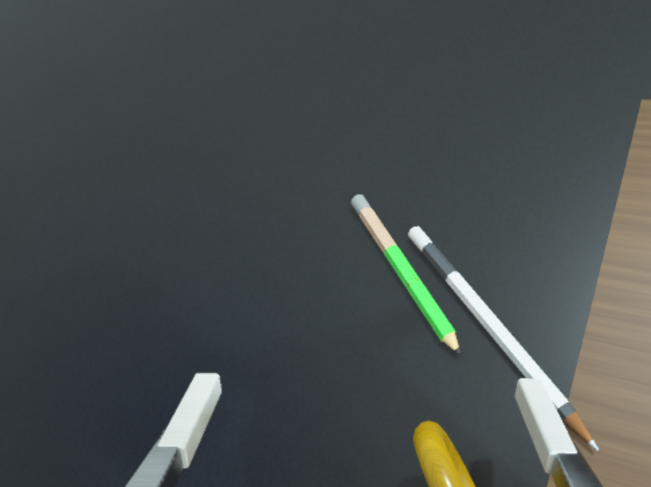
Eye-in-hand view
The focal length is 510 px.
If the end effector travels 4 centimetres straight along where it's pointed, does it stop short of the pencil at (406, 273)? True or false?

True.

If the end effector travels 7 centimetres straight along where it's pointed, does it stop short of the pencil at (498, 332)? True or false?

False.

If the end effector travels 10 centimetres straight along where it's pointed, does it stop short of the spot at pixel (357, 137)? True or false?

True.

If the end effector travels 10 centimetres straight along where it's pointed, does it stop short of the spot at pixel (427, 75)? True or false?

True.

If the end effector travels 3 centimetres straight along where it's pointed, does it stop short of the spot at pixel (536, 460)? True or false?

False.

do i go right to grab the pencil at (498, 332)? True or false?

True.

